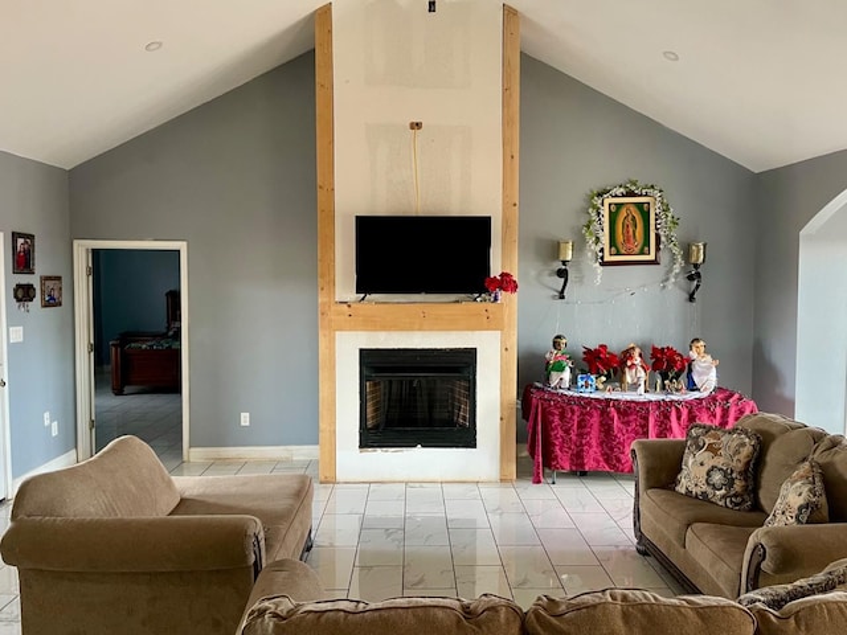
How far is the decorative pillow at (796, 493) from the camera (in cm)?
291.8
